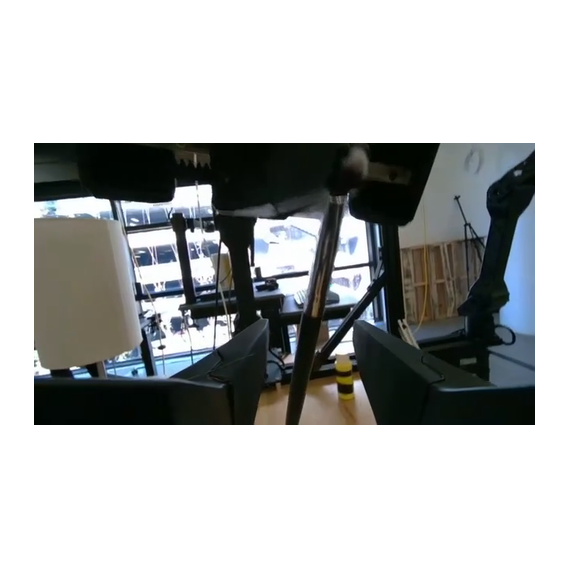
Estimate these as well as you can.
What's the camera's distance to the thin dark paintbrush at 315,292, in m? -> Approximately 0.088 m
